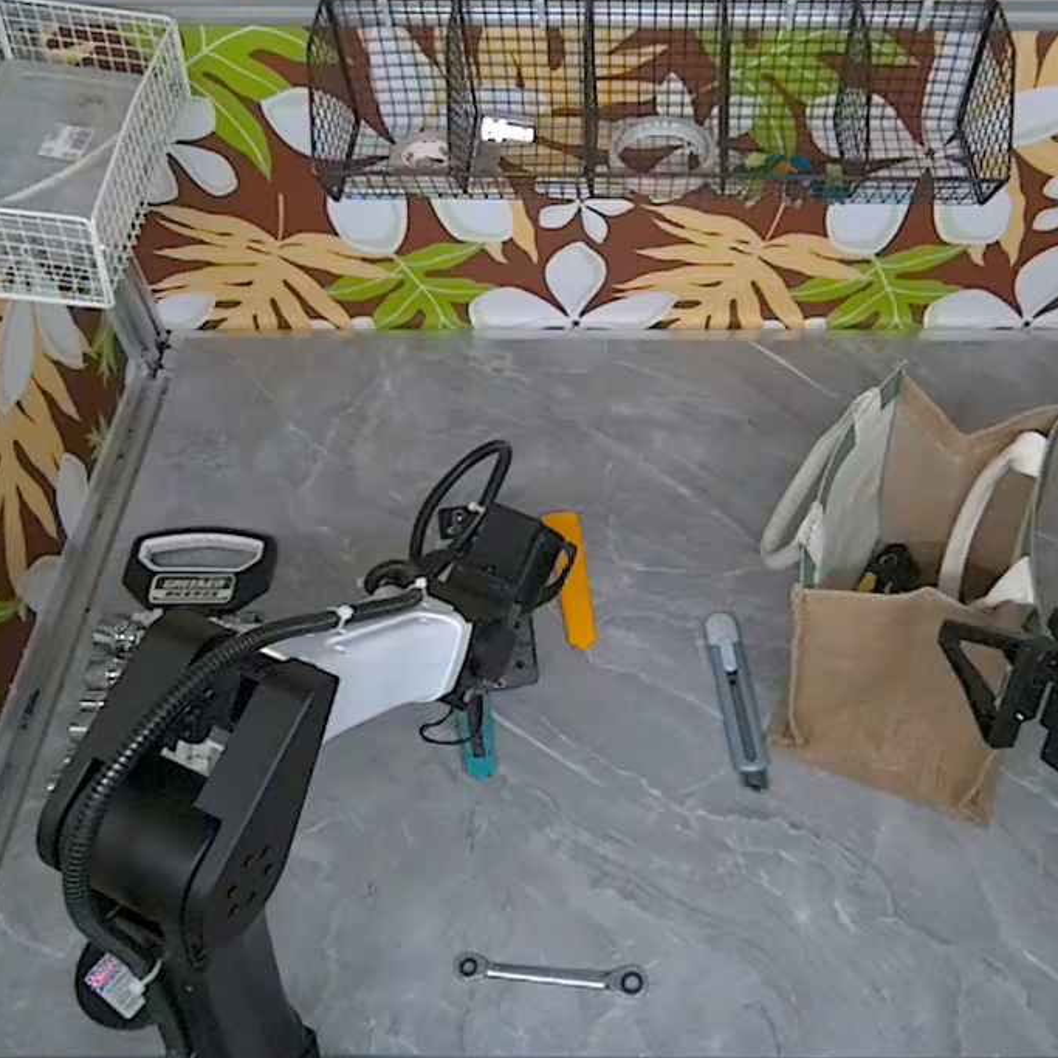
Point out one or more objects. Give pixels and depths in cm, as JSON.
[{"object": "small silver wrench", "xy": [623, 979], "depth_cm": 82.1}, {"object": "white wire basket", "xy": [10, 146], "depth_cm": 86.1}, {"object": "black wire basket", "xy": [745, 76], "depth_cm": 98.2}]
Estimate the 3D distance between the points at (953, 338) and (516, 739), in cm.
64.9
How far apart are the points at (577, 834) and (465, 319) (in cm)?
59.3
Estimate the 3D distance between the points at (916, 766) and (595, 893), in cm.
26.9
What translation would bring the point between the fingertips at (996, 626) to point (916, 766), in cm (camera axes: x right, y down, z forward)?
0.0, 14.1, 20.0
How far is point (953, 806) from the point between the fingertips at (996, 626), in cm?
25.4
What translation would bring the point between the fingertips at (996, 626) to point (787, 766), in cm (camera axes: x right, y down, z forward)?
-9.8, 14.8, 22.6
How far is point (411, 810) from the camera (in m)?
0.901
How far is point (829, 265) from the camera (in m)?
1.193
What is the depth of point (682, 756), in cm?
93.5
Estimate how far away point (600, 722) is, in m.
0.952
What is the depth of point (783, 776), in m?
0.925
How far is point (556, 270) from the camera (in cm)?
119.8
